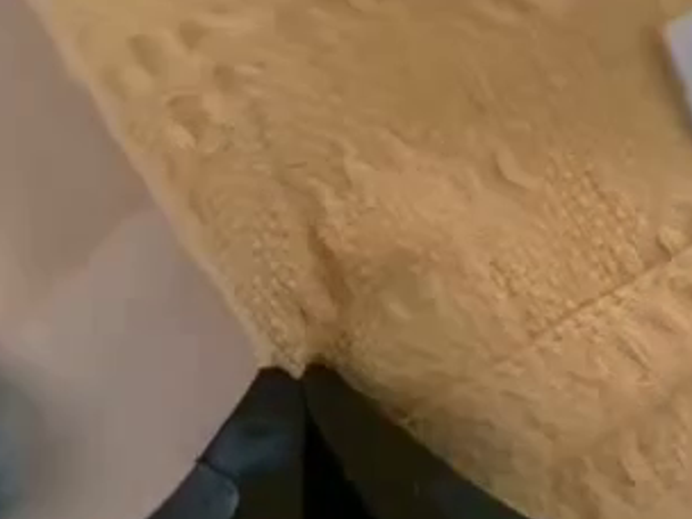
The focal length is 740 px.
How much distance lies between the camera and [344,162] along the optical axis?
10.9 centimetres

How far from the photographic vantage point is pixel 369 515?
6.7cm

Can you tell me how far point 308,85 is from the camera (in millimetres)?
107

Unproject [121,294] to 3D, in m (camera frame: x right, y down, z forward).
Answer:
(-0.036, 0.006, 0.114)

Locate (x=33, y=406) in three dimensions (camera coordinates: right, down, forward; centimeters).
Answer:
(-5.1, 2.4, 11.5)

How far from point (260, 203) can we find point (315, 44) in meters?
0.024

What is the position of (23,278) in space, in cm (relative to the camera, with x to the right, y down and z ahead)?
(-5.2, 0.3, 11.2)

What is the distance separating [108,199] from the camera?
112 millimetres

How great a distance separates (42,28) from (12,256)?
0.117 ft

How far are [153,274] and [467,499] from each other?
65 mm

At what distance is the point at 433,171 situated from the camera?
0.110 metres

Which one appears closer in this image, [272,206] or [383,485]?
[383,485]

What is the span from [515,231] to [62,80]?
0.072m

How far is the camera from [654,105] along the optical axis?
0.113m

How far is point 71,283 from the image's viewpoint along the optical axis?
0.371 feet

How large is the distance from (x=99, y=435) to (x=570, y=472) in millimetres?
75

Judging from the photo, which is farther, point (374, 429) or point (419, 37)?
point (419, 37)

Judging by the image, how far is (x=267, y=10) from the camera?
10.5cm

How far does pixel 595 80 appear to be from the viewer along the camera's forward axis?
0.111m

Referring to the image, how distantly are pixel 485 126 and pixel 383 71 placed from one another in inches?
0.66

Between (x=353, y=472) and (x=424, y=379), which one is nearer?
(x=353, y=472)
